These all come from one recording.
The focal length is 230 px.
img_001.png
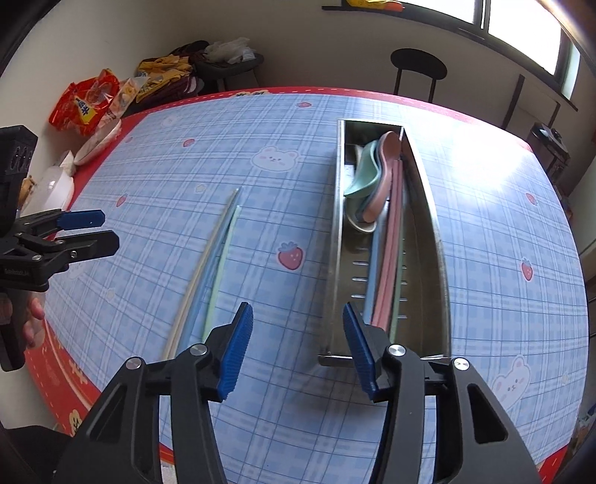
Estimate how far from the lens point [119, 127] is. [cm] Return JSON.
{"value_cm": 47.1}
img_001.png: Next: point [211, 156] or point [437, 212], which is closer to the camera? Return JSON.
{"value": "point [437, 212]"}
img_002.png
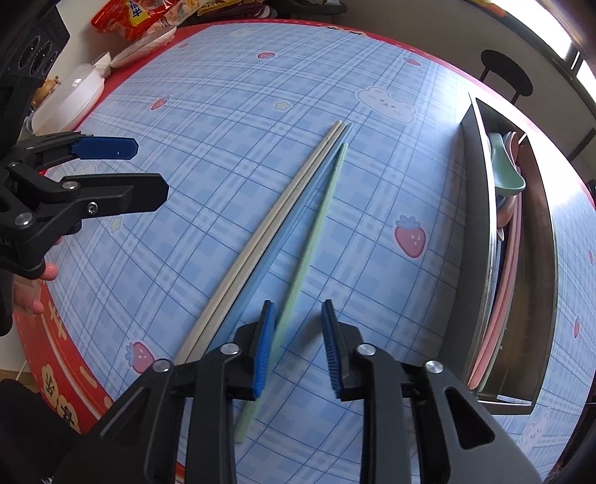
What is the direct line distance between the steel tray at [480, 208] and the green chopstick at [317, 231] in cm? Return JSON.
{"value_cm": 12.0}
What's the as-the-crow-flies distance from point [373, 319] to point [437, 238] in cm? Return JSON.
{"value_cm": 7.6}
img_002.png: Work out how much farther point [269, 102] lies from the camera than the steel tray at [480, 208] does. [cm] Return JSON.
{"value_cm": 7.5}
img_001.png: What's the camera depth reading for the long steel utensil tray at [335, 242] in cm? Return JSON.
{"value_cm": 17.8}
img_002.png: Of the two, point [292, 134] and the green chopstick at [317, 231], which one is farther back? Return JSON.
{"value": "point [292, 134]"}
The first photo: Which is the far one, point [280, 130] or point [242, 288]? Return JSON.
{"value": "point [280, 130]"}
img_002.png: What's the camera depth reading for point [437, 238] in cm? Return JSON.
{"value_cm": 14.3}
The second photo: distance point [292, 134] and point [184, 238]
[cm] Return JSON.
{"value_cm": 12.1}
